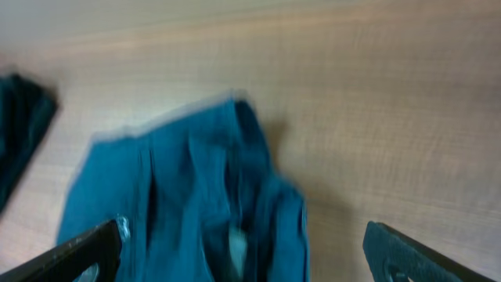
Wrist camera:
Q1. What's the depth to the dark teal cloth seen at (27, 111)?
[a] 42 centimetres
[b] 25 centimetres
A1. a

